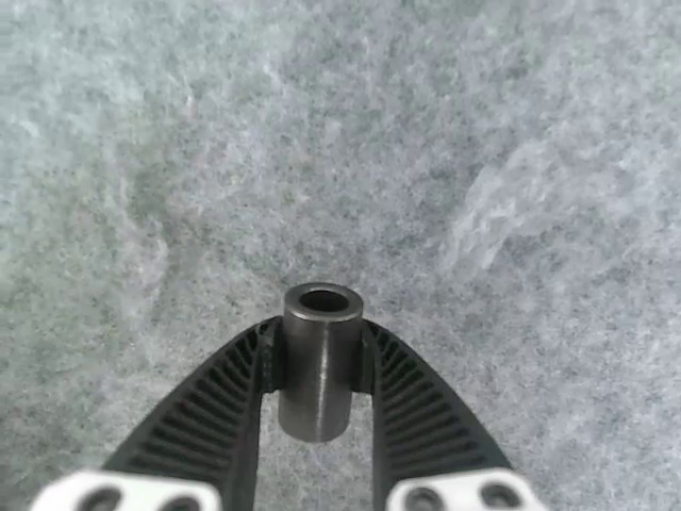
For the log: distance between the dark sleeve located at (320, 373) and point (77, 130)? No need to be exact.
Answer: 9 centimetres
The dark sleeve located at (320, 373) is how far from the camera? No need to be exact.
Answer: 11 centimetres
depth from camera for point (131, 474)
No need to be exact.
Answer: 8 centimetres
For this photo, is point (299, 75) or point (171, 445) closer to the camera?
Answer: point (171, 445)
